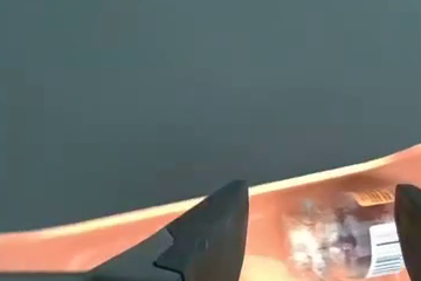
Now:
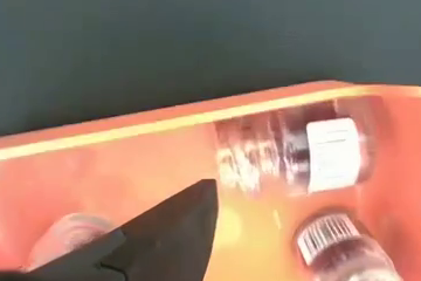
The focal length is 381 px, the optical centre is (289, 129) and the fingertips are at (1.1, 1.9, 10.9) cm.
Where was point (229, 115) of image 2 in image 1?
[292, 184]
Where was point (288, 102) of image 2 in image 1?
[337, 173]
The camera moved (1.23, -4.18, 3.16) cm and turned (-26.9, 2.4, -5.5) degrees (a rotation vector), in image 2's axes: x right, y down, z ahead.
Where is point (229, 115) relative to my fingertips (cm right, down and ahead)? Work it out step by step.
In image 1: (292, 184)
Lens distortion: small
Corrected for the turn = (292, 184) rotated by (26.9, -2.4, 5.5) degrees = (279, 0)
Parallax in y = 0 - 115 = -115 px
Pixels from centre = 0 - 129 = -129 px
Depth = (focal length * move down - pixels from centre * move ahead) / parallax = (381 * (-4.18) - (-129) * 3.16) / (-115) = (-1592.58 - (-407.64)) / (-115) = -1184.94 / (-115) = 10.3 cm
Right of the camera = (x - centre x) * depth / focal length = (229 - 289) * 10.3 / 381 = -1.6 cm
Down from the camera = (y - centre y) * depth / focal length = (115 - 129) * 10.3 / 381 = -0.4 cm
Offset = (right, down, depth) - fingertips = (-1.6, -0.4, 10.3) - (1.1, 1.9, 10.9) = (-2.7, -2.3, -0.6) cm
Between the fingers? no
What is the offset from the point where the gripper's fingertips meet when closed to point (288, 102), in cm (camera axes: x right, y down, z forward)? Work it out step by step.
In image 1: (337, 173)
Lens distortion: small
Corrected for the turn = (337, 173) rotated by (26.9, -2.4, 5.5) degrees = (327, -8)
Parallax in y = -8 - 102 = -110 px
Pixels from centre = -8 - 129 = -137 px
Depth = (focal length * move down - pixels from centre * move ahead) / parallax = (381 * (-4.18) - (-137) * 3.16) / (-110) = (-1592.58 - (-432.92)) / (-110) = -1159.66 / (-110) = 10.5 cm
Right of the camera = (x - centre x) * depth / focal length = (288 - 289) * 10.5 / 381 = 0.0 cm
Down from the camera = (y - centre y) * depth / focal length = (102 - 129) * 10.5 / 381 = -0.7 cm
Offset = (right, down, depth) - fingertips = (0.0, -0.7, 10.5) - (1.1, 1.9, 10.9) = (-1.1, -2.6, -0.4) cm
Between the fingers? no
